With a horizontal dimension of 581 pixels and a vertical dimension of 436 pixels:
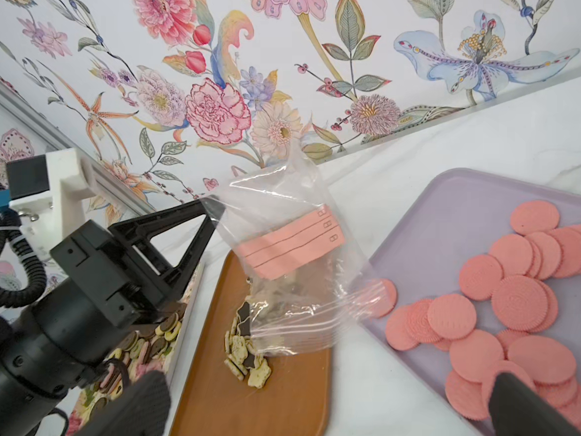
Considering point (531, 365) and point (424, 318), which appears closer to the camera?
point (531, 365)

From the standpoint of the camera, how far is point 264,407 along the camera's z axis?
387mm

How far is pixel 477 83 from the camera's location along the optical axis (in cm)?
47.3

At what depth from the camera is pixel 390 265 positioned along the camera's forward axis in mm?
395

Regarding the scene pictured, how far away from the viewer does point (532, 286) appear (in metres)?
0.268

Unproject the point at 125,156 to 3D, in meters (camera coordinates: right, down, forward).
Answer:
(-0.392, -0.140, 0.857)

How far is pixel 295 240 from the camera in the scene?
279 mm

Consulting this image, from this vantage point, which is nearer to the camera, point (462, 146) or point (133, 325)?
point (133, 325)

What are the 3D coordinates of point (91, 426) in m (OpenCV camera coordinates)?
(-0.043, 0.043, 0.081)

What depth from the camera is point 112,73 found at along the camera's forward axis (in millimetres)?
678

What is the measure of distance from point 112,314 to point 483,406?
269 millimetres

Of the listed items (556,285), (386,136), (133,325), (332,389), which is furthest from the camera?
(386,136)

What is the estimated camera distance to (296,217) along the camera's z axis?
28.2cm

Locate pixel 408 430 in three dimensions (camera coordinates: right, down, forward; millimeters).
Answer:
(102, 170, 283)

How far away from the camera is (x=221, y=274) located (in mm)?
584

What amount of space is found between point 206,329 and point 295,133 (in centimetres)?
35.7

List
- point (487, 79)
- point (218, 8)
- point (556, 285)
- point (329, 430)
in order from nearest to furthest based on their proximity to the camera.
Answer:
point (556, 285) < point (329, 430) < point (487, 79) < point (218, 8)

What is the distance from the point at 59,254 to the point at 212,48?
448 mm

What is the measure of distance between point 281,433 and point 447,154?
38.5 centimetres

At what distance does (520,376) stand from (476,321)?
75mm

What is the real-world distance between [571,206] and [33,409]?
451mm

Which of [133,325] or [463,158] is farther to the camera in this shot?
[463,158]

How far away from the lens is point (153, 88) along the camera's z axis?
672 mm
